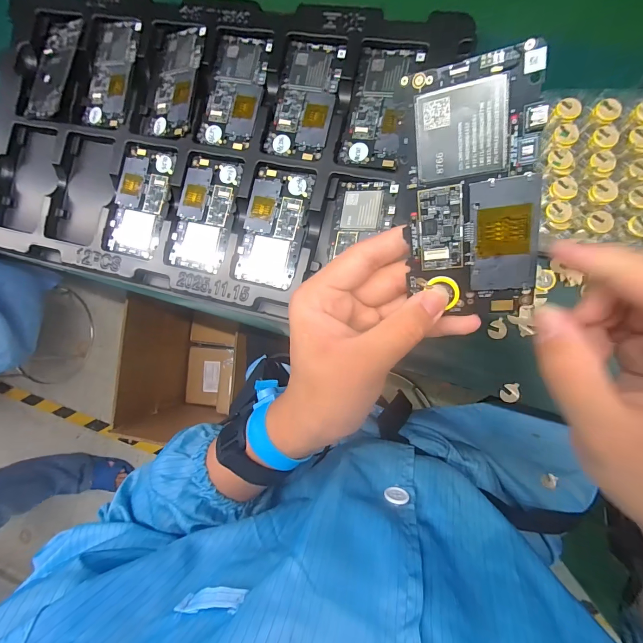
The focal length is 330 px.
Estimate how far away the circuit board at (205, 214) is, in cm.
37.5
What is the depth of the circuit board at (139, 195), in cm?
39.1
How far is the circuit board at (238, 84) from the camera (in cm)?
37.5
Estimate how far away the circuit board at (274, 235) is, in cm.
36.0
